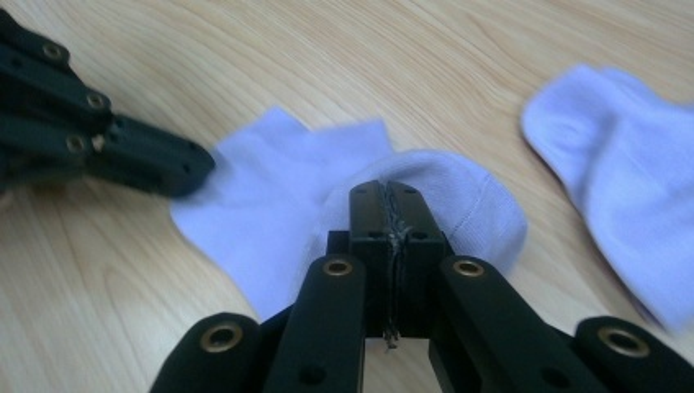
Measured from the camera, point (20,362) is 0.13 m away.
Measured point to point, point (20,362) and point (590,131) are 0.25 m apart.
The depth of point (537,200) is 0.15 m.
